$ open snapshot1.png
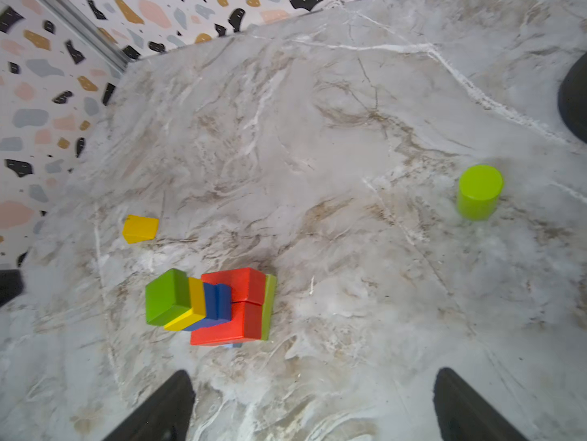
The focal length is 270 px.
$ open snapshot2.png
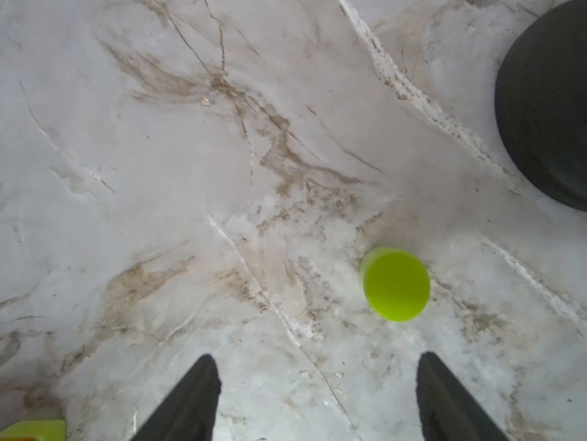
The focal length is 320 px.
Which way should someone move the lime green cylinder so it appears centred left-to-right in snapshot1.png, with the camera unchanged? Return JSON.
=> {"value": "left"}
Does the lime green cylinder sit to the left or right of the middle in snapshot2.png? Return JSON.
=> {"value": "right"}
